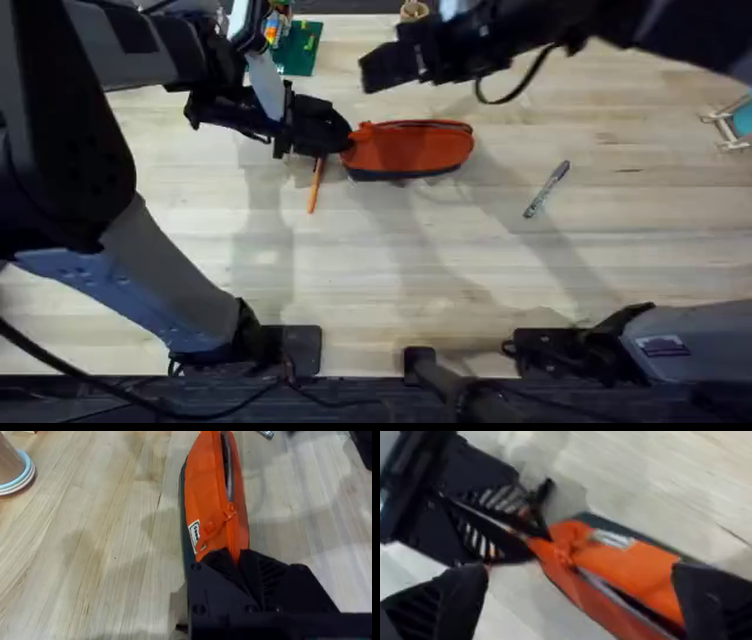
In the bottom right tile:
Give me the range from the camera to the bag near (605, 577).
27.8 centimeters.
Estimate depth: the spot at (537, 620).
Approximately 40.4 centimeters.
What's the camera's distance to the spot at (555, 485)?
Somewhere near 40.6 centimeters.
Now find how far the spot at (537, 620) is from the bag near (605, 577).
Roughly 14.9 centimeters.
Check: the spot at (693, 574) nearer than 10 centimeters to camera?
No
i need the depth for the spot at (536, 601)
Approximately 40.6 centimeters.
